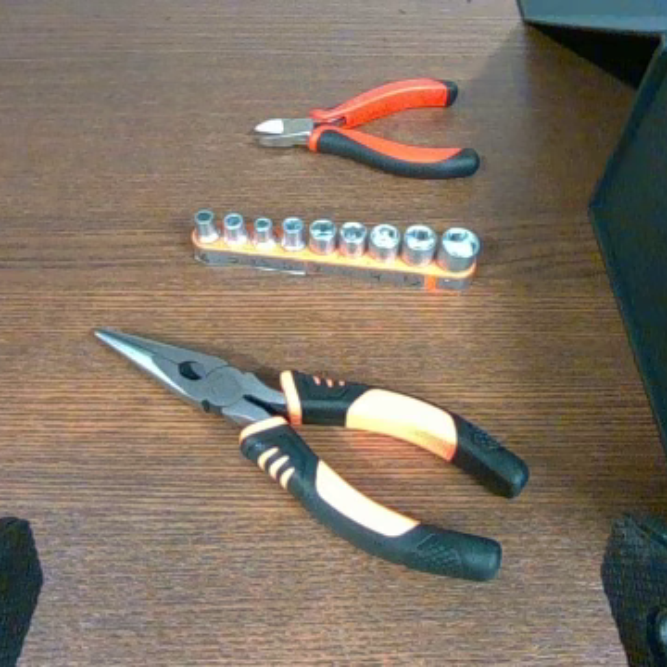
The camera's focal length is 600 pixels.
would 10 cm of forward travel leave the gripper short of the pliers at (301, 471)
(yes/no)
no

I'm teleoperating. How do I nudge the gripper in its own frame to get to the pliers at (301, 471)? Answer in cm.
0.7 cm left, then 5.3 cm down, then 8.5 cm forward

